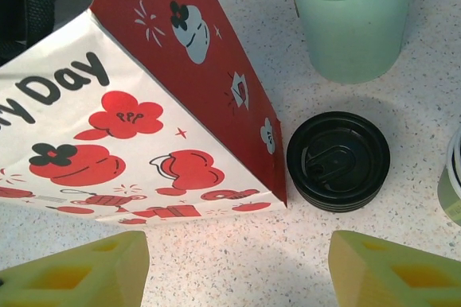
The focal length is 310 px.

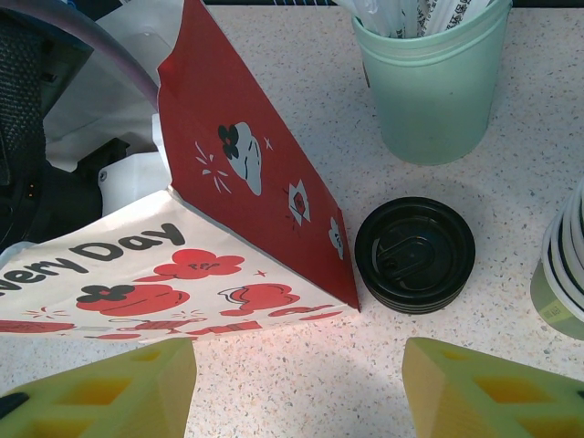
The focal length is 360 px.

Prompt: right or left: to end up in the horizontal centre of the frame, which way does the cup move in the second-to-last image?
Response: left

